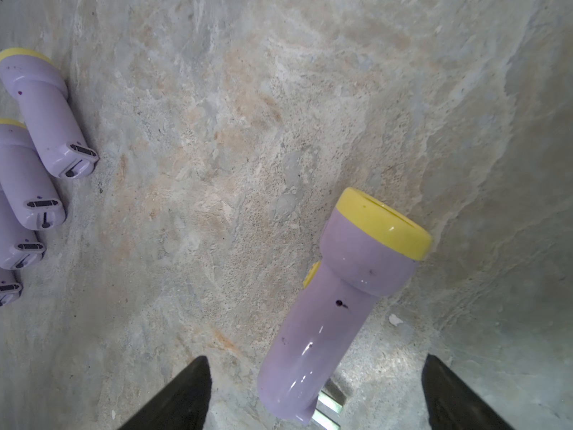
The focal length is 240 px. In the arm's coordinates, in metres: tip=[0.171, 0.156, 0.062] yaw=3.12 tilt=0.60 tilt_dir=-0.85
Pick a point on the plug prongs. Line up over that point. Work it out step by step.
Plug prongs: pixel (331, 404)
Where the gripper would land: (332, 342)
Error right in the picture ≈ -0.014 m
Error up in the picture ≈ -0.055 m
Picture right, in the arm's axes = (cos(yaw), sin(yaw)) = (cos(3.12), sin(3.12)) = (-1.000, 0.022)
Picture up, in the arm's axes = (-sin(yaw), cos(yaw)) = (-0.022, -1.000)
Move = error right × picture right + error up × picture up = -0.014 × (-1.000, 0.022) + (-0.055) × (-0.022, -1.000) = (0.015, 0.055) m
Target = tip + move = (0.171, 0.156) + (0.015, 0.055) = (0.186, 0.211) m
Length of the move = √(0.015² + 0.055²) = 0.057 m
Lined up to begin with (within 0.02 m)? 0.057 ≥ 0.02, so no
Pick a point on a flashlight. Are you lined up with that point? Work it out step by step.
Flashlight: pixel (337, 305)
Where the gripper would land: (332, 342)
Error right in the picture ≈ 0.003 m
Error up in the picture ≈ 0.017 m
Picture right, in the arm's axes = (cos(yaw), sin(yaw)) = (cos(3.12), sin(3.12)) = (-1.000, 0.022)
Picture up, in the arm's axes = (-sin(yaw), cos(yaw)) = (-0.022, -1.000)
Move = error right × picture right + error up × picture up = 0.003 × (-1.000, 0.022) + 0.017 × (-0.022, -1.000) = (-0.003, -0.017) m
Target = tip + move = (0.171, 0.156) + (-0.003, -0.017) = (0.168, 0.139) m
Length of the move = √((-0.003)² + (-0.017)²) = 0.017 m
Lined up (within 0.02 m)? 0.017 < 0.02, so yes
